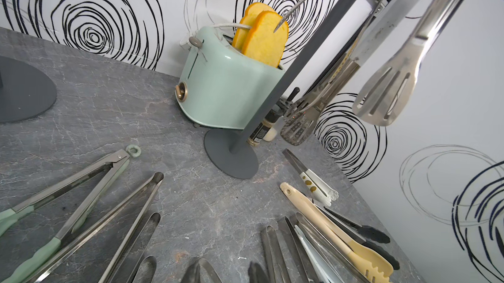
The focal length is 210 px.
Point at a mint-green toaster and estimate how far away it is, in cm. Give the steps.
Pixel: (226, 85)
Opposite edges: (196, 122), (240, 53)
Span in pixels = √((240 - 196)² + (122 - 53)²) = 82 px
Physical span ≈ 15.3 cm
Depth = focal length × physical span / span in pixels = 210 × 15.3 / 82 = 39.2 cm
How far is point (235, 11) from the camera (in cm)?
53.8
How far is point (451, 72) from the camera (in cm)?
54.7
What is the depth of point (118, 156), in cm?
30.1
